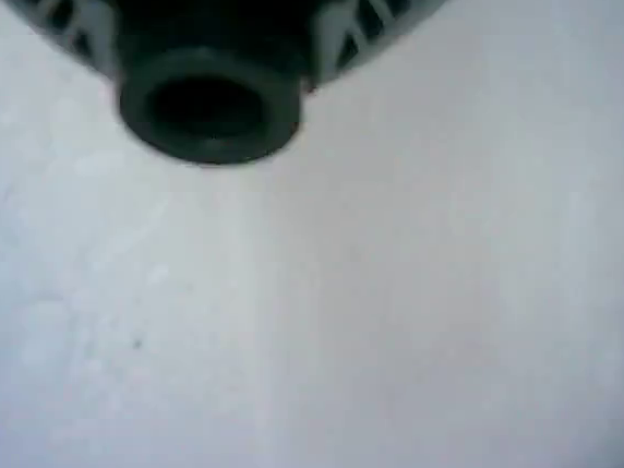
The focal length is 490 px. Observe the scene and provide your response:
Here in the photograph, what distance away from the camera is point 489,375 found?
0.214 meters

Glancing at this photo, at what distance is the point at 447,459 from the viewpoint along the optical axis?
21.0cm

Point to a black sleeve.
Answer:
(211,108)

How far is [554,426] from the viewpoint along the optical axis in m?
0.203

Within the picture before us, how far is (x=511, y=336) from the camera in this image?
21.5 cm

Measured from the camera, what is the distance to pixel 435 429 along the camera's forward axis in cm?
21.4

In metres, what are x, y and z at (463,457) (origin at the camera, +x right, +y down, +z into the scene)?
(0.064, 0.094, 0.209)

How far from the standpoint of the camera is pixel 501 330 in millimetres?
216

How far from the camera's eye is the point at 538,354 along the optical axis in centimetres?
21.0

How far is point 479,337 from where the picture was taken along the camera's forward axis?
0.218 m

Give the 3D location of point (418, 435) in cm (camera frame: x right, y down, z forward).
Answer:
(4.6, 8.8, 21.5)
